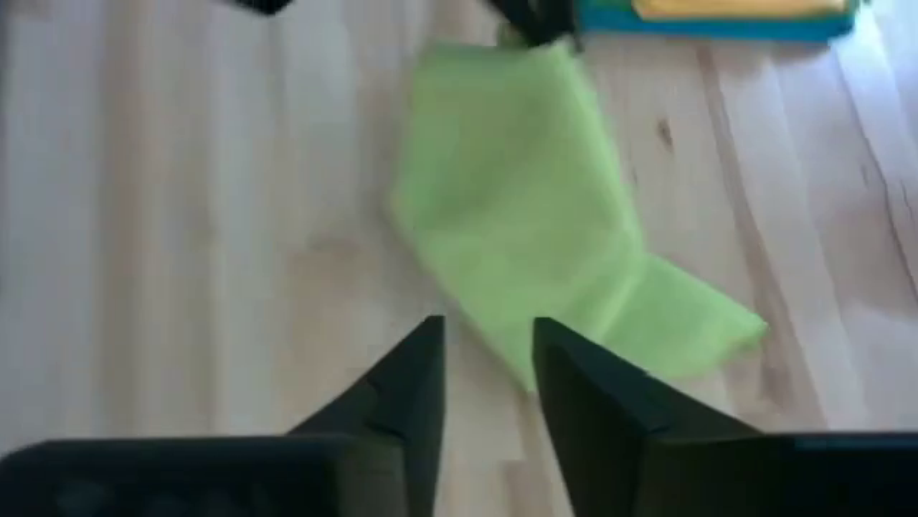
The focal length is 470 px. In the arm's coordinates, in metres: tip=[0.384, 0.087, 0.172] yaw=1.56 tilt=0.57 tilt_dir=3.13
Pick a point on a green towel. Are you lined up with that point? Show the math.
Green towel: at (641, 308)
Spot straight below the gripper: (474, 350)
Gap right in the image ≈ 0.099 m
Gap up in the image ≈ 0.025 m
Image right, in the arm's axes = (cos(yaw), sin(yaw)) = (cos(1.56), sin(1.56)) = (0.011, 1.000)
Image up, in the arm's axes = (-sin(yaw), cos(yaw)) = (-1.000, 0.011)
Move = gap right * image right + gap up * image up = 0.099 * (0.011, 1.000) + 0.025 * (-1.000, 0.011) = (-0.024, 0.099) m
Target = tip + move = (0.384, 0.087) + (-0.024, 0.099) = (0.360, 0.186) m
Length of the move = sqrt((-0.024)^2 + 0.099^2) = 0.102 m
Lined up (within 0.02 m)? 0.102 >= 0.02, so no
